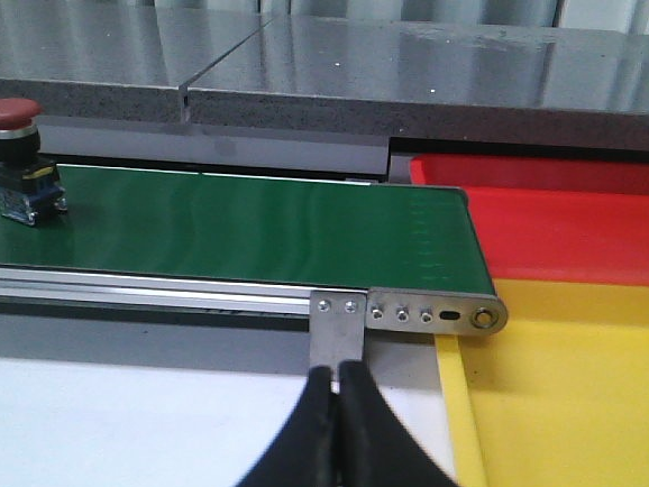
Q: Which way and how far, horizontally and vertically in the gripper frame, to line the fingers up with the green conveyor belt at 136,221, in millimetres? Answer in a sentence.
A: To center the green conveyor belt at 136,221 on the tool axis, the gripper moves 140mm to the left and 40mm down.
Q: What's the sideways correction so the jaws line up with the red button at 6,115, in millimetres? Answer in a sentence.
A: The side-to-side move that centers the gripper on the red button at 6,115 is 203mm to the left.
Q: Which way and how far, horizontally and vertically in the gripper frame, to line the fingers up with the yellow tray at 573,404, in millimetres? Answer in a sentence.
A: To center the yellow tray at 573,404 on the tool axis, the gripper moves 141mm to the right and 131mm down.
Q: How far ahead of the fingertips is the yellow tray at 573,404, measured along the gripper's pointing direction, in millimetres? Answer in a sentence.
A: The fingertips would draw level with the yellow tray at 573,404 after a forward move of 187mm.
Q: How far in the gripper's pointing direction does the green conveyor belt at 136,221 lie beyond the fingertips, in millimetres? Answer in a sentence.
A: Ignoring sideways offset, the green conveyor belt at 136,221 is ahead of the fingertips along the gripper's pointing direction by 266mm.
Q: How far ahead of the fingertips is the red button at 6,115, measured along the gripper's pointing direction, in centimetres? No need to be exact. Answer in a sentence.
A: Measured along the approach axis, the fingertips are short of the red button at 6,115 by 25cm.
